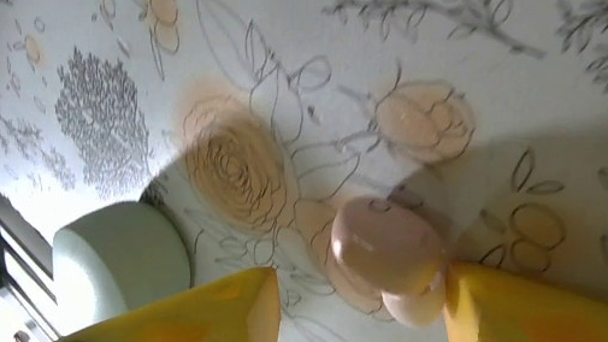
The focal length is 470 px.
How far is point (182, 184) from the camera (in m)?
0.136
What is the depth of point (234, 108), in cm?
11.3
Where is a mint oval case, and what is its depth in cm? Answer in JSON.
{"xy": [119, 260], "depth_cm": 12.7}
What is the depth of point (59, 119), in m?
0.169
